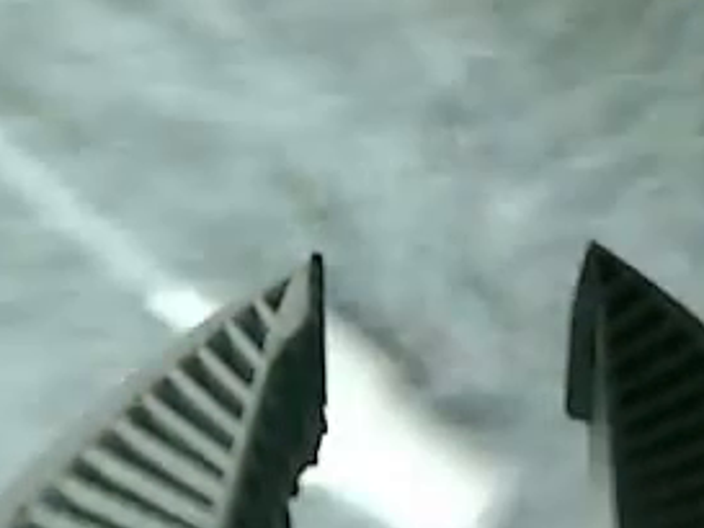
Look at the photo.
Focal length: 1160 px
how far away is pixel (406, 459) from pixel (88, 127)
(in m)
0.075 m or so.
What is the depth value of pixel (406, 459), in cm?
That's 19.4 cm.
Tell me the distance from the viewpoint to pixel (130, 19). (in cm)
18.8 cm from the camera.
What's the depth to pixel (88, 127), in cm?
Roughly 19.4 cm from the viewpoint.
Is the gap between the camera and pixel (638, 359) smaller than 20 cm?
Yes.
